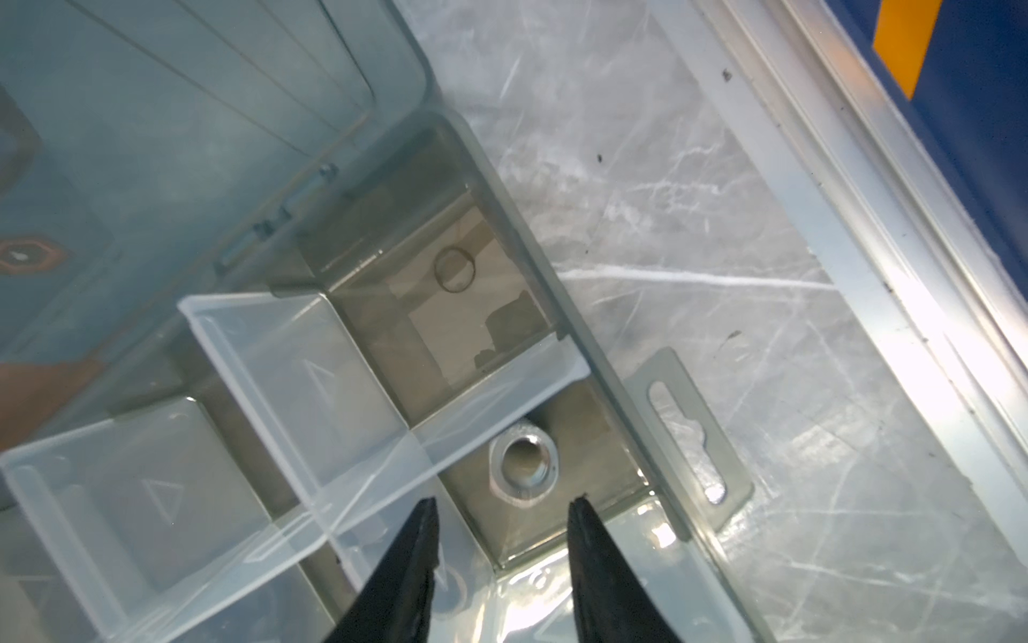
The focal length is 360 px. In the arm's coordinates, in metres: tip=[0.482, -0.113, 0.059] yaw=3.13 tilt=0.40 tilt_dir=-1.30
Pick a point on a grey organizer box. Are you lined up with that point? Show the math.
Grey organizer box: at (230, 476)
Spot straight below the gripper: (519, 447)
Offset right in the picture: about -0.118 m
Offset up in the picture: about -0.016 m
Picture right, in the arm's axes = (cos(yaw), sin(yaw)) = (cos(3.13), sin(3.13)) = (-1.000, 0.012)
Picture up, in the arm's axes = (-sin(yaw), cos(yaw)) = (-0.012, -1.000)
Move = offset right * picture right + offset up * picture up = -0.118 * (-1.000, 0.012) + (-0.016) * (-0.012, -1.000) = (0.118, 0.015) m
Goal = tip + move = (0.482, -0.113) + (0.118, 0.015) = (0.600, -0.098) m
Distance to move = sqrt(0.118^2 + 0.015^2) = 0.119 m
Lined up (within 0.02 m)? 0.119 >= 0.02, so no
